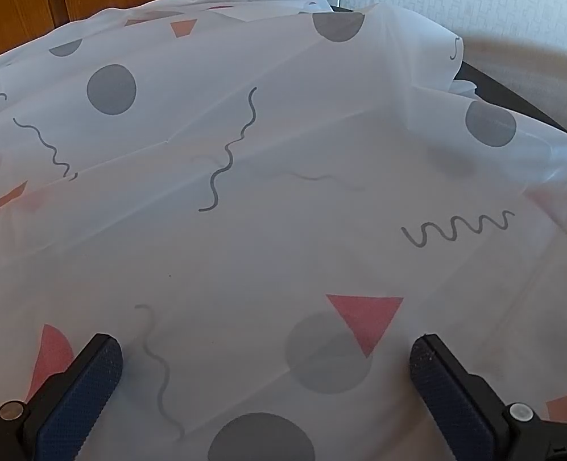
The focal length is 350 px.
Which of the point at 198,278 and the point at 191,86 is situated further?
the point at 191,86

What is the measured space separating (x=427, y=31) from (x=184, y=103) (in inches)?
5.93

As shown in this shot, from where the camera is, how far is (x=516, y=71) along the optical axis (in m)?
0.285

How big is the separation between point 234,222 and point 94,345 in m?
0.072

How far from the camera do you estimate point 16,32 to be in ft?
0.813

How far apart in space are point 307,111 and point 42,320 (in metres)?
0.161

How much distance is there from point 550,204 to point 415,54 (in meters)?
0.113

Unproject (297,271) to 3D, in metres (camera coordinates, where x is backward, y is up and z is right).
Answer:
(-0.125, -0.015, 0.005)

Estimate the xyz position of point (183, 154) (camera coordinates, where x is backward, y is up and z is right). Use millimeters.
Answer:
(-163, 37, -49)

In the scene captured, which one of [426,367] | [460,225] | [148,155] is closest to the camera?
[426,367]

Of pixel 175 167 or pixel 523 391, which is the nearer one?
pixel 523 391

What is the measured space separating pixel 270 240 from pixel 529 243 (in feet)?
0.400

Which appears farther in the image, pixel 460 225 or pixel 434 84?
pixel 434 84

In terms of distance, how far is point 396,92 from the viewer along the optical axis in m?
0.179

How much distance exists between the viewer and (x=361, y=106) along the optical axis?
18.4 cm

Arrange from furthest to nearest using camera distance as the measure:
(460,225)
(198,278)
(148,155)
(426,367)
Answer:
(148,155), (460,225), (198,278), (426,367)

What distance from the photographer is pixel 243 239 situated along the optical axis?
13.3 centimetres

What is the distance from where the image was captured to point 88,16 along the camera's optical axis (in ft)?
0.955

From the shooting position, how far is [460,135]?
0.169 m

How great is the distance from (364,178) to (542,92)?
0.946 ft

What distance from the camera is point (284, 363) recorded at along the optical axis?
0.103 meters

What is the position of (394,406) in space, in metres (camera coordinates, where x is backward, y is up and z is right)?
(-0.094, -0.054, 0.035)

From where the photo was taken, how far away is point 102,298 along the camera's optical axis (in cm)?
11.3
